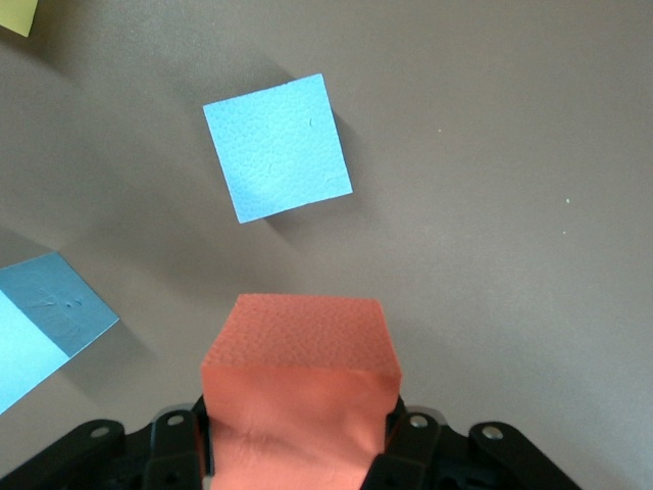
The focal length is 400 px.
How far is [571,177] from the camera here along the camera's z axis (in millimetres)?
264

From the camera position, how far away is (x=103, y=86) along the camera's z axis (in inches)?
9.43

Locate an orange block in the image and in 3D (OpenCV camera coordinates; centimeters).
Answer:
(298, 392), at (-0.9, 4.2, 11.6)

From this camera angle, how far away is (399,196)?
10.29 inches

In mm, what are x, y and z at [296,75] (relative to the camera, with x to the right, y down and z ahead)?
(-21, -107, 243)

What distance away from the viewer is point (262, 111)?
18.8cm

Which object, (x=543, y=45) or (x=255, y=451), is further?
(x=543, y=45)

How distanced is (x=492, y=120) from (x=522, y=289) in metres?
0.12

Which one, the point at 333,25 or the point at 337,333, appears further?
the point at 333,25

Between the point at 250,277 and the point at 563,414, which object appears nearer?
the point at 250,277

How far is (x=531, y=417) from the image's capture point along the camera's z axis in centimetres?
30.1

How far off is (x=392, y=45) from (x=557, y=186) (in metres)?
0.14

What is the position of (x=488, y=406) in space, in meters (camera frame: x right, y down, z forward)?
(0.120, 0.119, 0.297)

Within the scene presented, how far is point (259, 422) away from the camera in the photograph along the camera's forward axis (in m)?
0.12

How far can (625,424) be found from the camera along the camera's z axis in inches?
12.04

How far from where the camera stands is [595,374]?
296mm

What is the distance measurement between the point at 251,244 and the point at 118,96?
0.12m

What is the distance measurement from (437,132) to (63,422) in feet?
1.09
